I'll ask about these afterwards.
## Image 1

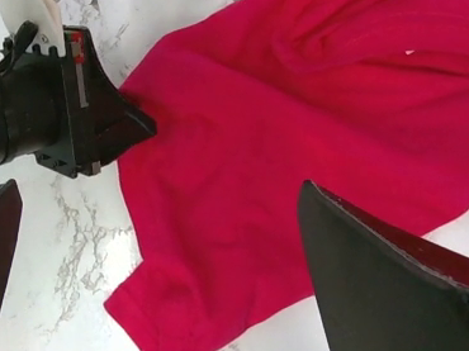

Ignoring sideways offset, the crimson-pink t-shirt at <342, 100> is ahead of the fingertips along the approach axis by 7 inches.
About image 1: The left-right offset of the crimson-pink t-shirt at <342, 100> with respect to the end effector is 5 inches to the right.
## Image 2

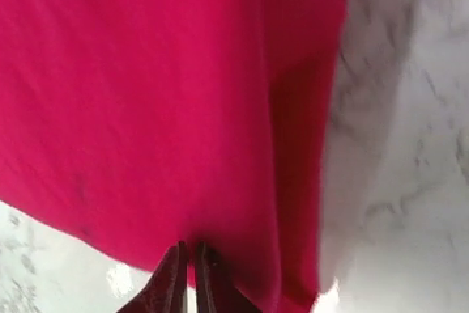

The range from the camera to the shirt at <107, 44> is 5 inches.
